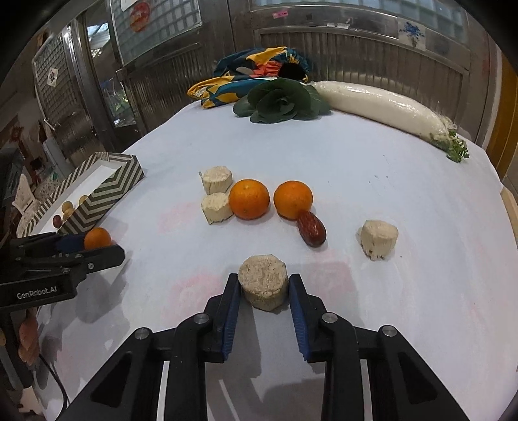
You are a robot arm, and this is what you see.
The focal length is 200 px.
Grasp planning: width of the pale beige round chunk at x=263, y=275? 0.027 metres
How far is the pale cut chunk at x=378, y=235 to the pale beige round chunk at x=263, y=275? 0.082 metres
